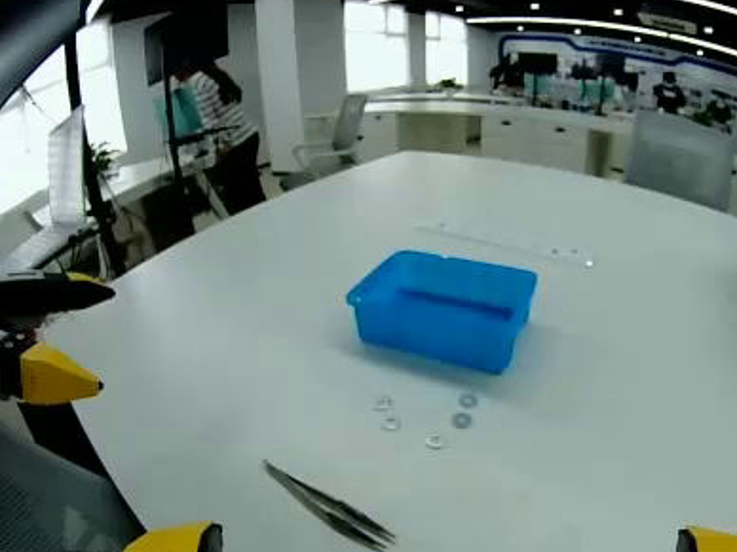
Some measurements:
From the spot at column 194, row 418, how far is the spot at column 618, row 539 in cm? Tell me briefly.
Just about 34.5 cm.

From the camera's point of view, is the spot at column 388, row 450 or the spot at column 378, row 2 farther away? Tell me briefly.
The spot at column 378, row 2 is more distant.

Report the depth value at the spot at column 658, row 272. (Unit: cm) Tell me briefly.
The spot at column 658, row 272 sits about 44.1 cm away.

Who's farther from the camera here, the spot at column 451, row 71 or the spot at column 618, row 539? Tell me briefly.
The spot at column 451, row 71.

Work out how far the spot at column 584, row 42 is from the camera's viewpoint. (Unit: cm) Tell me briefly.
Roughly 408.8 cm from the viewpoint.

